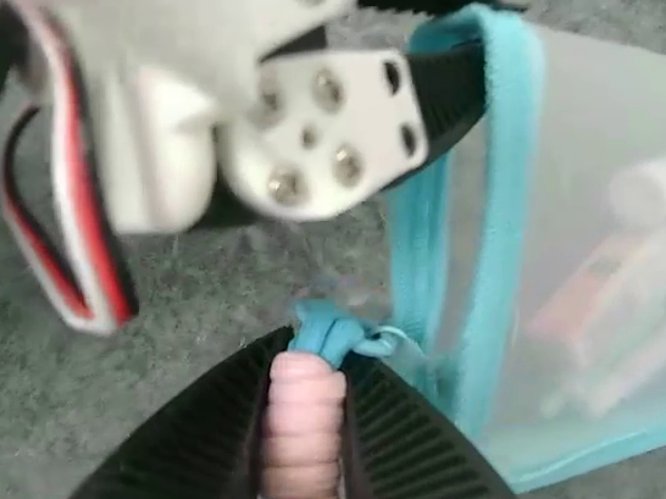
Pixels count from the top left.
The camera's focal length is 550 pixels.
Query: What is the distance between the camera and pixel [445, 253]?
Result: about 21.2 centimeters
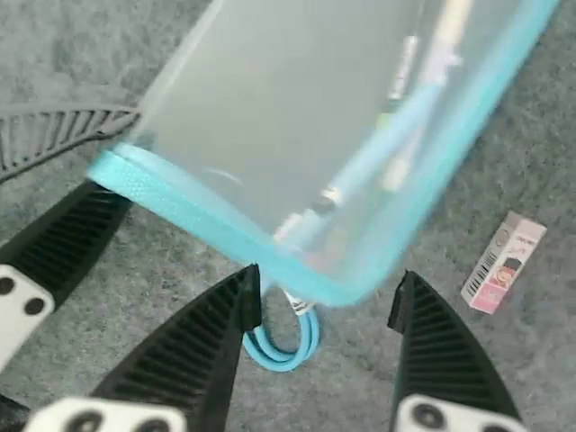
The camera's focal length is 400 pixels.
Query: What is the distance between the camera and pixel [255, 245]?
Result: about 16.2 centimeters
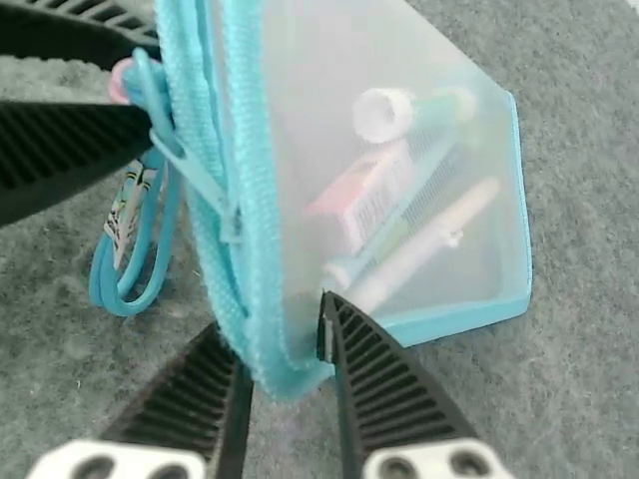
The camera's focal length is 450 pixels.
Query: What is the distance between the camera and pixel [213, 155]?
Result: about 10.0 centimeters
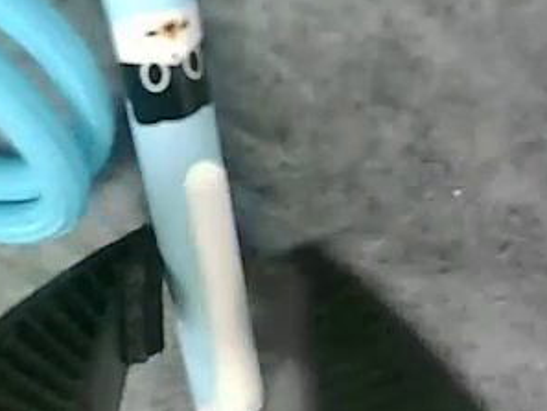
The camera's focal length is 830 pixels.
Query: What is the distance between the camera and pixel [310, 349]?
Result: about 10.6 centimeters
